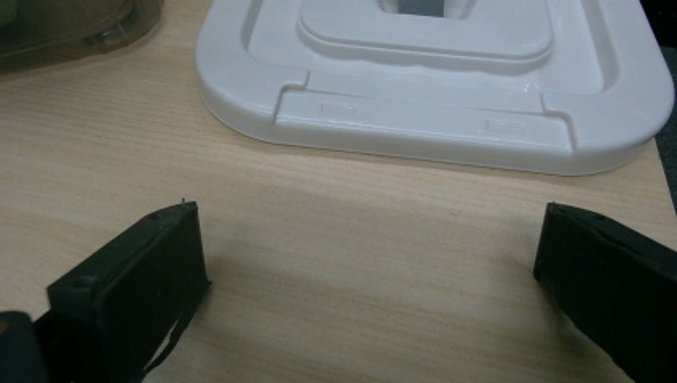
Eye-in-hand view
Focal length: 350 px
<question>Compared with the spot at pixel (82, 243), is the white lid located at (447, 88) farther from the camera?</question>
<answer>yep</answer>
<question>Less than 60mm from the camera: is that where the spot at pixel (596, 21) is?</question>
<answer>nope</answer>
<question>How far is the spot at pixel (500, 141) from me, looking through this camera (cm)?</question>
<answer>approx. 10.5cm</answer>
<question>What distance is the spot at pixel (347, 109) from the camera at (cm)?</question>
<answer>approx. 11.1cm</answer>
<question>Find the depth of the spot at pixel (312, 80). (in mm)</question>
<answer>approx. 116mm</answer>
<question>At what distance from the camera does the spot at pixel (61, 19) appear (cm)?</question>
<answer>approx. 13.1cm</answer>
